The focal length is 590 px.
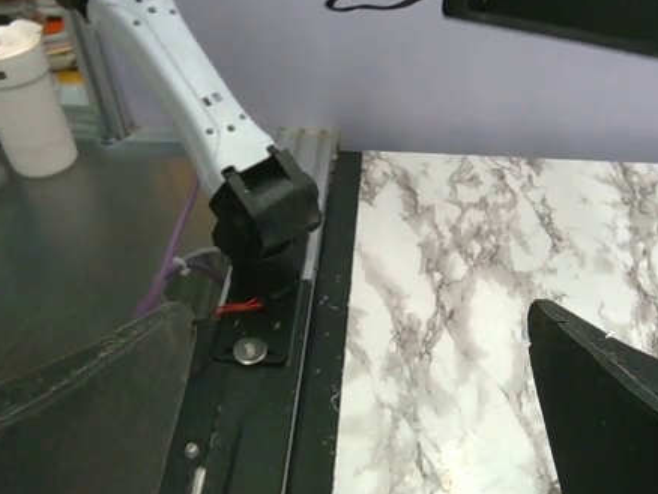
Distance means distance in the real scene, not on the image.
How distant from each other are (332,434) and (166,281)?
0.24 metres

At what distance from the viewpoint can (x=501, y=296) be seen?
591 mm

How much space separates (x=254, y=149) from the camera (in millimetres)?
512

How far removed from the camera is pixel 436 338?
556 millimetres

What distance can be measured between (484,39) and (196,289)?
44.9 centimetres

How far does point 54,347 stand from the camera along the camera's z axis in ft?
1.84

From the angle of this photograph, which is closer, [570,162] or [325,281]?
[325,281]

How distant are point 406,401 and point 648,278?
306 mm

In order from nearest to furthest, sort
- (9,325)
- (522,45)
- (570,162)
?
(9,325) → (522,45) → (570,162)

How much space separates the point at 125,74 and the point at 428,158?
40.8 centimetres

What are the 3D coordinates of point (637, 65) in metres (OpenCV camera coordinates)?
(0.389, -0.230, 0.706)

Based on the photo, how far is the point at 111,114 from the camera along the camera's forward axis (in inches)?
31.36

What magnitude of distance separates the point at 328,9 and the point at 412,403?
46.7 cm

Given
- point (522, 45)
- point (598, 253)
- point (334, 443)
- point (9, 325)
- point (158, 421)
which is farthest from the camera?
point (522, 45)

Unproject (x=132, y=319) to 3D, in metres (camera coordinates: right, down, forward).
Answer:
(-0.187, 0.069, 0.584)

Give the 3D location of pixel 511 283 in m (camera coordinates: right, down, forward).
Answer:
(0.191, 0.038, 0.603)

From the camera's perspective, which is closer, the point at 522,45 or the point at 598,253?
the point at 598,253

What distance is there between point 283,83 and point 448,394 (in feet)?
1.52

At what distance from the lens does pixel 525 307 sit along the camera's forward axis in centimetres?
58.0

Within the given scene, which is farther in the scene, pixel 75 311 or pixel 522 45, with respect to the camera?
pixel 522 45

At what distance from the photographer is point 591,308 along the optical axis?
22.64 inches

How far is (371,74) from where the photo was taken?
2.467 ft

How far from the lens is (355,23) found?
70.9 centimetres
